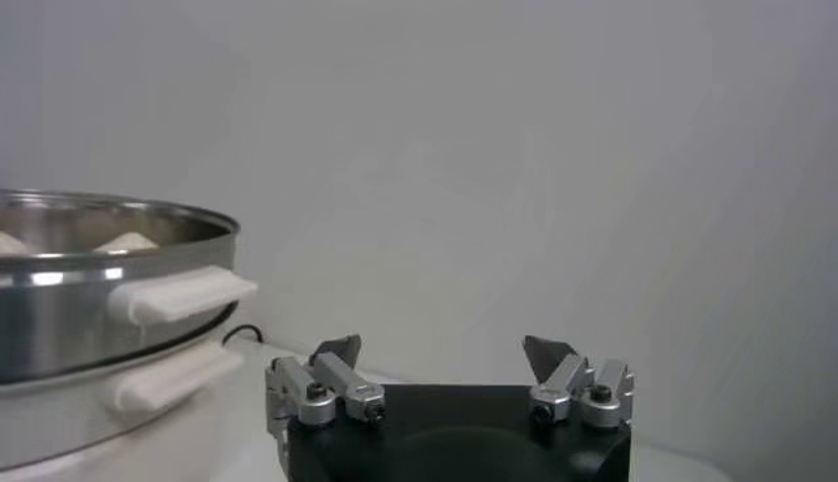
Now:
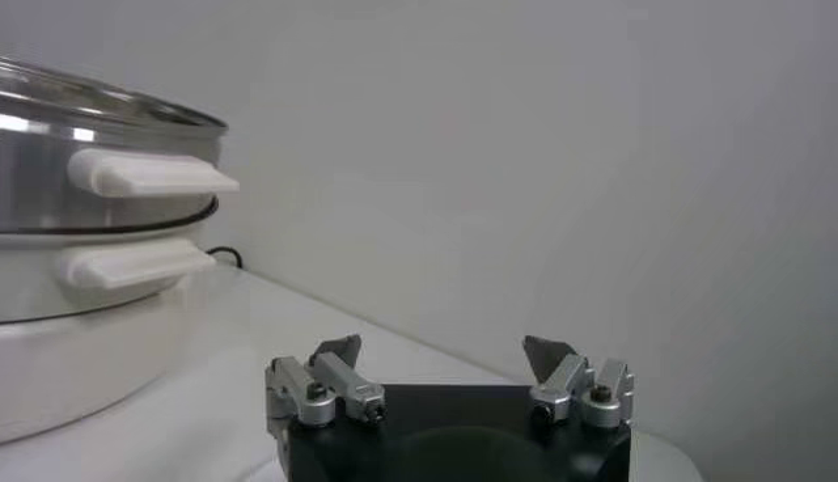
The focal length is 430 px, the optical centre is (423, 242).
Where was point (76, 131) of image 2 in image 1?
[108, 272]
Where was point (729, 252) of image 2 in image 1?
[730, 268]
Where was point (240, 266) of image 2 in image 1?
[260, 340]
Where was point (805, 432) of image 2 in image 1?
out of view
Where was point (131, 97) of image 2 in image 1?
[147, 205]
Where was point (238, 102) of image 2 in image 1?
[242, 185]
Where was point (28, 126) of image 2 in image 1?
[64, 278]
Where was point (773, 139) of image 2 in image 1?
[750, 158]
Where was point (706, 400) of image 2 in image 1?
[735, 415]
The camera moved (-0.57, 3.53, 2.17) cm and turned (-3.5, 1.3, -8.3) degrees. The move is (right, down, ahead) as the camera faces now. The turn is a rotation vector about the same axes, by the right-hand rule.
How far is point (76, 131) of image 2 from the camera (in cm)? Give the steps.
In image 1: (108, 272)
Lens distortion: small
Corrected for the turn = (108, 272) rotated by (3.5, -1.3, 8.3) degrees = (93, 199)
Shift in y = 199 - 131 = 68 px
Pixels from centre = 199 - 242 = -43 px
Depth = (focal length * move down - pixels from centre * move ahead) / shift = (430 * 3.53 - (-43) * 2.17) / 68 = (1517.9 - (-93.31)) / 68 = 1611.21 / 68 = 23.7 cm
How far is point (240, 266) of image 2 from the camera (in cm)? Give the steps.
In image 1: (260, 340)
Lens distortion: small
Corrected for the turn = (260, 340) rotated by (3.5, -1.3, 8.3) degrees = (240, 288)
Shift in y = 288 - 266 = 22 px
Pixels from centre = 288 - 242 = 46 px
Depth = (focal length * move down - pixels from centre * move ahead) / shift = (430 * 3.53 - 46 * 2.17) / 22 = (1517.9 - 99.82) / 22 = 1418.08 / 22 = 64.5 cm
